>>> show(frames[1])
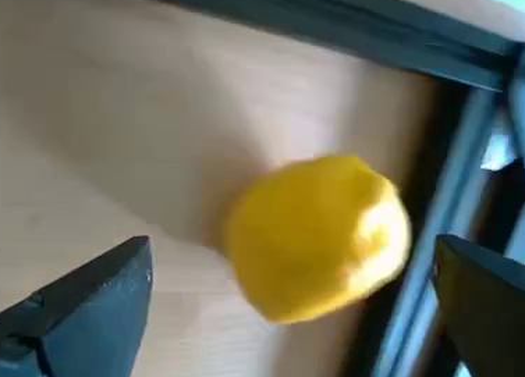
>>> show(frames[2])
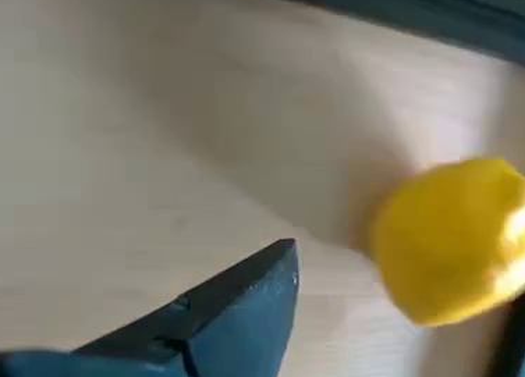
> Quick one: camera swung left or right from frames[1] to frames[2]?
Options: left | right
left
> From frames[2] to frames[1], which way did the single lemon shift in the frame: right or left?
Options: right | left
left
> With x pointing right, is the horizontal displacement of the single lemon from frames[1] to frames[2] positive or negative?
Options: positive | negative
positive
